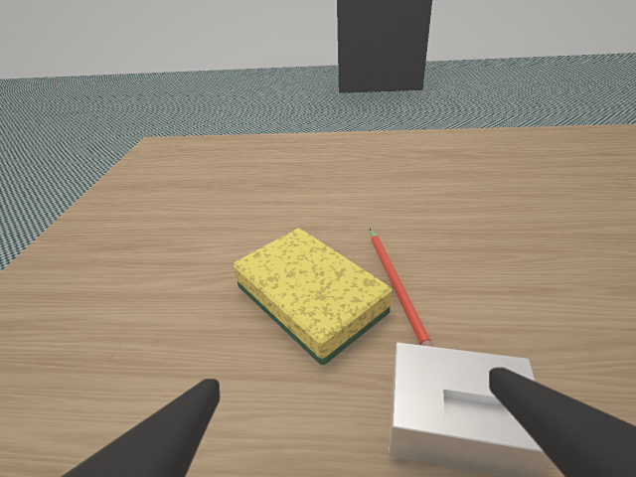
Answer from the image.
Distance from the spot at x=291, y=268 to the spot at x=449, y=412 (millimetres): 137 millimetres
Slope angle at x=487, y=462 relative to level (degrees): 90 degrees
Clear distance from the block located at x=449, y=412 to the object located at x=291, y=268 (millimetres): 32 millimetres
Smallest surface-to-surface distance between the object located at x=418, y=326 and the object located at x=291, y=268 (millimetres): 9 millimetres
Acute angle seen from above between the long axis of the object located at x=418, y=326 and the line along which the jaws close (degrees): 82 degrees
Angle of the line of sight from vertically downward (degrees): 53 degrees
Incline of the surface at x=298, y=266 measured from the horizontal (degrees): 0 degrees
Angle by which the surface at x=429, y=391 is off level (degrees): 0 degrees
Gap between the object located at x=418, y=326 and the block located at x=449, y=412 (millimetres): 8 millimetres
